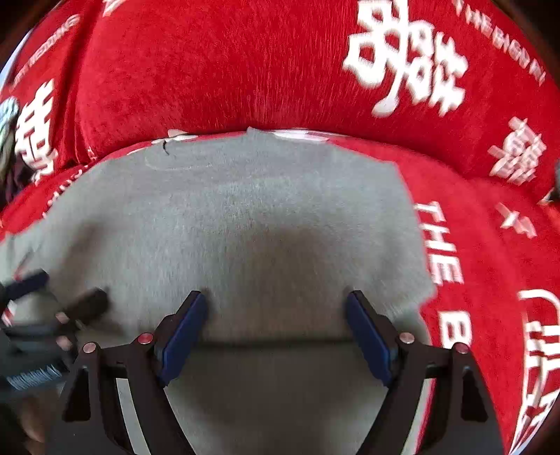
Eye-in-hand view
A string stretched from pixel (129, 297) to pixel (263, 376) would measure ten centimetres.
Pixel (129, 297) and pixel (294, 56) differ in depth, and the closer of them is pixel (129, 297).
The distance between the lens and pixel (104, 233) is sixteen centimetres.
